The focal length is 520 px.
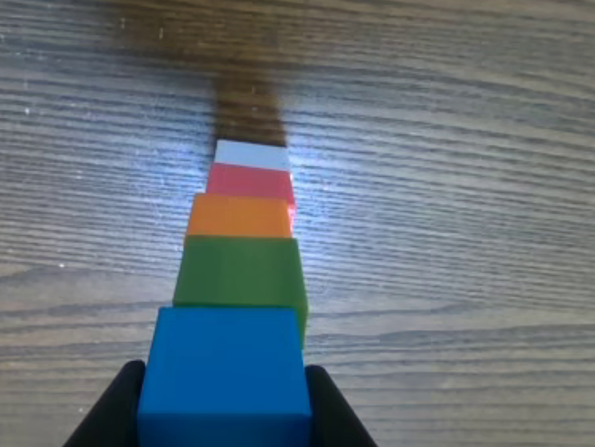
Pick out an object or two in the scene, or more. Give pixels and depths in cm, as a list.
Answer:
- orange cube (240, 216): 12.9 cm
- white cube (252, 155): 18.4 cm
- blue cube (227, 359): 8.1 cm
- green cube (240, 278): 10.4 cm

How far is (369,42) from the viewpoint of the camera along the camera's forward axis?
180 mm

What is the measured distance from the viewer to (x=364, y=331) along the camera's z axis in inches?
9.22

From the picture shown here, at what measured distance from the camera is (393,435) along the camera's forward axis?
26.4cm

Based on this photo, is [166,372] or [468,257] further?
[468,257]

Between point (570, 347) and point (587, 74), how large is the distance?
0.396 feet

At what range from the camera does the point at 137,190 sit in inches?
7.69

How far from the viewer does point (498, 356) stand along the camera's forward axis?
0.247m

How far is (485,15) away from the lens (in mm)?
180

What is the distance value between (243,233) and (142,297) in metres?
0.112

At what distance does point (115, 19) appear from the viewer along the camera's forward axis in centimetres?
16.8

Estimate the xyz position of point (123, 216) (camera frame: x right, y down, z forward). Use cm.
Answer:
(-6.9, -0.3, 20.0)

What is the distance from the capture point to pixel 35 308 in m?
0.215

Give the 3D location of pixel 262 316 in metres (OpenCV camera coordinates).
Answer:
(-0.006, 0.016, 0.091)

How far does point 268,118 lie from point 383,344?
11.4 cm

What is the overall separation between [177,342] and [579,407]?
24.6 cm

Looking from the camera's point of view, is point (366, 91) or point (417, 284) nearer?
point (366, 91)

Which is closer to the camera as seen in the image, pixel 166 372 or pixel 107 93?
pixel 166 372
